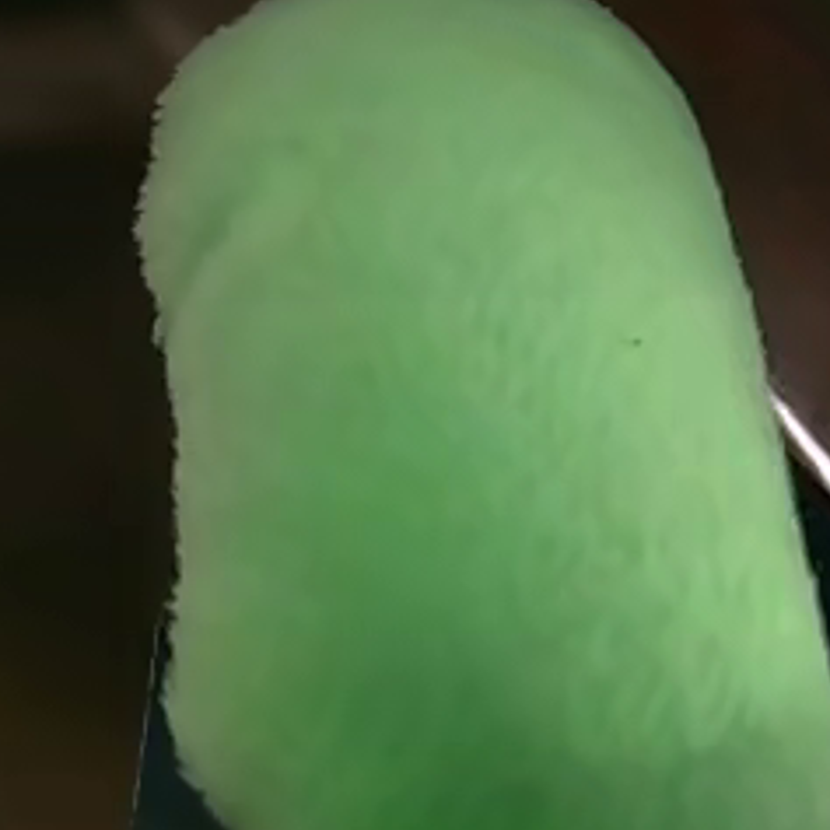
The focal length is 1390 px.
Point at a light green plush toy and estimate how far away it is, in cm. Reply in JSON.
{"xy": [502, 705], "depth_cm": 5.1}
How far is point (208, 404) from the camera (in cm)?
5.7
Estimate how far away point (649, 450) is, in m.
0.055
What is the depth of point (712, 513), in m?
0.055
